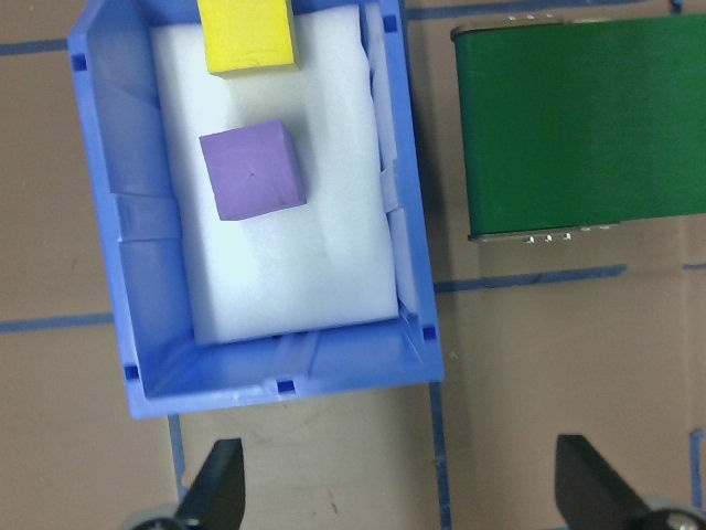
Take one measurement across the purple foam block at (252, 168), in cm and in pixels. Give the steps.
Physical span ≈ 6.1 cm
Edges: (243, 128), (263, 213)
Span in the image = √((263 - 243)² + (213 - 128)²) = 87 px
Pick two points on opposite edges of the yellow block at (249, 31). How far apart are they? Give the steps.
Physical span ≈ 6.3 cm
Edges: (204, 38), (292, 25)
Span in the image = √((292 - 204)² + (38 - 25)²) = 89 px
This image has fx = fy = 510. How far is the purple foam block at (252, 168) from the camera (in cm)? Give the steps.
Distance from the camera = focal length · physical span / span in the image = 510 · 6.1 / 87 = 35.8 cm
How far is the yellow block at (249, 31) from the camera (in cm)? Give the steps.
Distance from the camera = focal length · physical span / span in the image = 510 · 6.3 / 89 = 36.1 cm
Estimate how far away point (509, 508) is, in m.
0.480
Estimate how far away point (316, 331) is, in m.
0.436
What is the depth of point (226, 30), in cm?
36.1
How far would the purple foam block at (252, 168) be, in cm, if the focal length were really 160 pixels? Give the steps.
Distance from the camera = focal length · physical span / span in the image = 160 · 6.1 / 87 = 11.2 cm
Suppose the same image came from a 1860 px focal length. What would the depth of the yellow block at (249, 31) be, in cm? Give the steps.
Distance from the camera = focal length · physical span / span in the image = 1860 · 6.3 / 89 = 131.7 cm
